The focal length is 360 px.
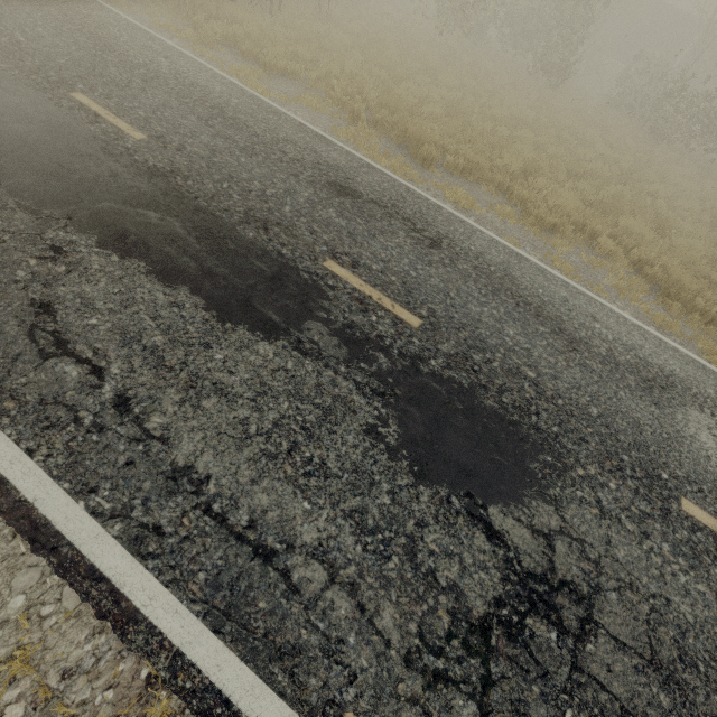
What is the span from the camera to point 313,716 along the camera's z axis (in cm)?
221

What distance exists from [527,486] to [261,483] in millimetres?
2536

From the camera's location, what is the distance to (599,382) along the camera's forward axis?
4.87 m

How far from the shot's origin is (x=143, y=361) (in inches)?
128

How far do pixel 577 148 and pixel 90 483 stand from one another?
16.9 meters

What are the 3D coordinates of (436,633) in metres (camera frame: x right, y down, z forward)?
(0.57, 2.00, 2.61)

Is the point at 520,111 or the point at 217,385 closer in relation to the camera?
the point at 217,385

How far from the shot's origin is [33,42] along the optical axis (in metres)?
6.26

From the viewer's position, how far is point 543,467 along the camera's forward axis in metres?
3.72

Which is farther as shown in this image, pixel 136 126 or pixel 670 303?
pixel 670 303

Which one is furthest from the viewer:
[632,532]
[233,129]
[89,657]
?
[233,129]

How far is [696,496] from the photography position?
13.3 feet

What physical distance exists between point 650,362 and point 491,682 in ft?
17.3

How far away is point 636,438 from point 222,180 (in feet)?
21.5

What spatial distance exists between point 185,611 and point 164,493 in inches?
31.5

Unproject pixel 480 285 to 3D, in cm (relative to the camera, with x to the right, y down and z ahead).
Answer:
(188, -114, 555)

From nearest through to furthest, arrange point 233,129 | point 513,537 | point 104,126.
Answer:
point 513,537 → point 104,126 → point 233,129

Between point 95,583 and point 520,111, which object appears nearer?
point 95,583

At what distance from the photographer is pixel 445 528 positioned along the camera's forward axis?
10.1 ft

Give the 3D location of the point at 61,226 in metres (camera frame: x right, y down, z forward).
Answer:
(-3.26, -1.44, 3.93)

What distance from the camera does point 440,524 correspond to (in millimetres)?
3086

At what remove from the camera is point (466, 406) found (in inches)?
155

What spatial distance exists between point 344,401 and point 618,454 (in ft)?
10.7
